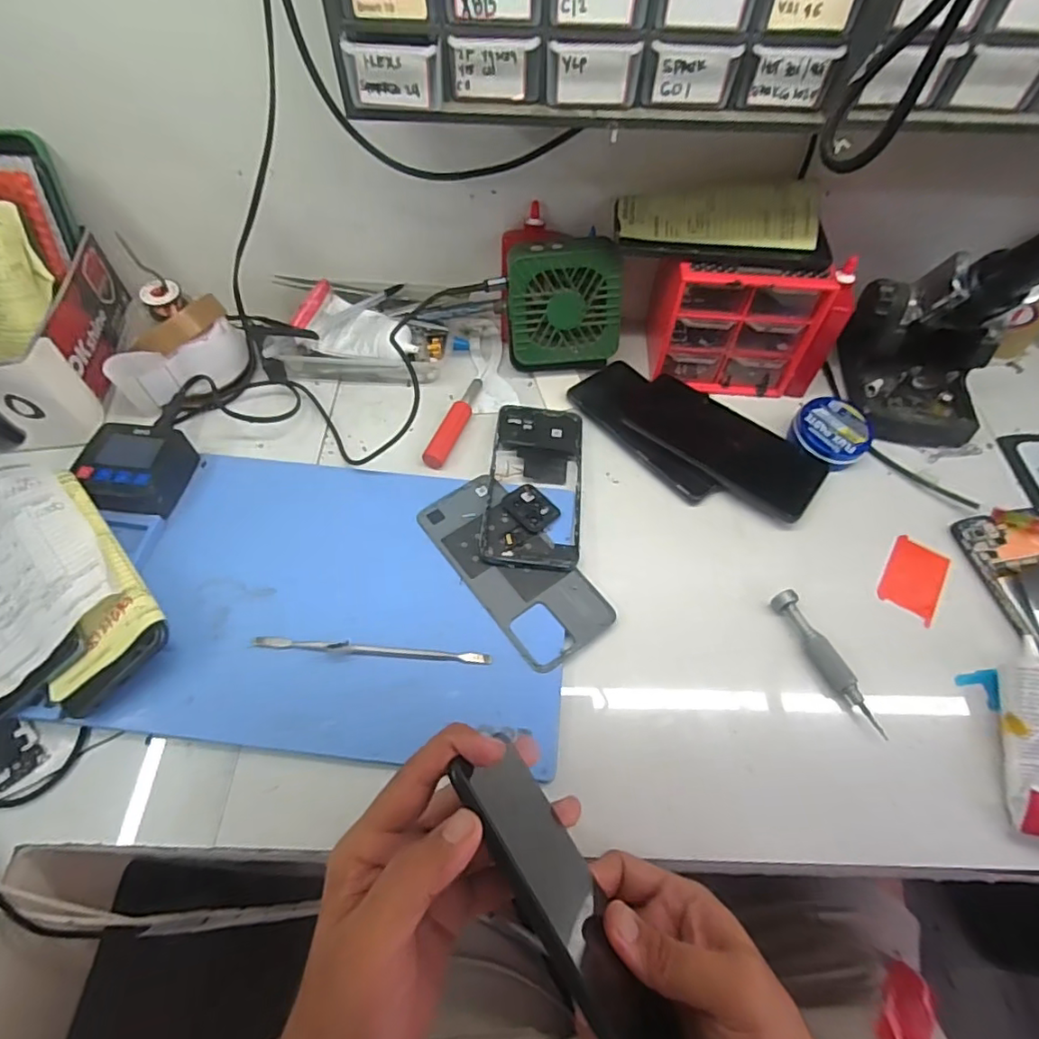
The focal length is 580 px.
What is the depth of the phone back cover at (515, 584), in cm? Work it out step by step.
Edge pixels: (453, 490), (582, 651)
Actual size across the line of sight: about 15.5 cm
Size in pixels = sqrt((582 - 453)^2 + (651 - 490)^2) = 206 px
Distance = focal length * actual size / size in pixels = 580 * 15.5 / 206 = 43.6 cm
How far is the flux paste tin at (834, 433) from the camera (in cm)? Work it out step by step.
Edge pixels: (800, 407), (864, 455)
Actual size across the line of sight: about 6.9 cm
Size in pixels = sqrt((864 - 800)^2 + (455 - 407)^2) = 80 px
Distance = focal length * actual size / size in pixels = 580 * 6.9 / 80 = 50.0 cm
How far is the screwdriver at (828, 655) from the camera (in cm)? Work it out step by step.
Edge pixels: (780, 592), (886, 740)
Actual size across the line of sight: about 12.5 cm
Size in pixels = sqrt((886 - 780)^2 + (740 - 592)^2) = 182 px
Distance = focal length * actual size / size in pixels = 580 * 12.5 / 182 = 39.8 cm
